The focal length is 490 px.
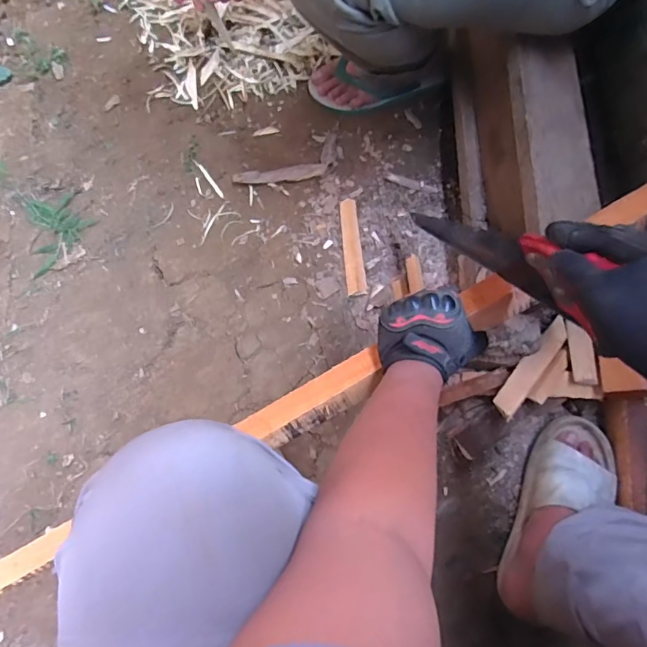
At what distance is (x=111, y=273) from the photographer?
86.5cm

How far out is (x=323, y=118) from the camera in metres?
0.930

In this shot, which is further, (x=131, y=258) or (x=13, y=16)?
(x=13, y=16)

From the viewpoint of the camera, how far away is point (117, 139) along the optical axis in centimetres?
92.8

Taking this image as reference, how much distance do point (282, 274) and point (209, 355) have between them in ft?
0.620

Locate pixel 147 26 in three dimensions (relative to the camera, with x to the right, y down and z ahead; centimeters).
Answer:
(-34.7, -58.4, 95.6)

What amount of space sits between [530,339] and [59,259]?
0.811 meters

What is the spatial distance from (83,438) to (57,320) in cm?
21.2

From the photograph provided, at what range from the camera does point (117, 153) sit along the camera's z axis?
36.41 inches

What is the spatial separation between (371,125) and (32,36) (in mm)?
723

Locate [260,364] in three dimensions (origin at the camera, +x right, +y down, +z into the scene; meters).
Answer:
(-0.105, 0.069, 0.808)

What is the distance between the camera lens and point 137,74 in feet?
3.089

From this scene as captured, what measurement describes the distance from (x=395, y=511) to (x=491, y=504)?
1.711ft

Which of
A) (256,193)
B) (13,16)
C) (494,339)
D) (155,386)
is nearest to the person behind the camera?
(494,339)

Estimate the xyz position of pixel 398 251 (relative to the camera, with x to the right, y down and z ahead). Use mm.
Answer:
(133, -128, 865)

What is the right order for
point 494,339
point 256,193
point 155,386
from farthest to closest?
point 256,193
point 155,386
point 494,339

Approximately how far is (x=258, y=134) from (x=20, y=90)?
47.5 centimetres

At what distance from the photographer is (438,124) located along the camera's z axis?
0.938 metres

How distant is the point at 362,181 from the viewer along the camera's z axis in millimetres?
898

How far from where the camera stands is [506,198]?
0.763 meters

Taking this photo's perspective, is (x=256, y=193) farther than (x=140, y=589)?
Yes

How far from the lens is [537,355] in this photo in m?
0.740

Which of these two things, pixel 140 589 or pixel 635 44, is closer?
pixel 140 589
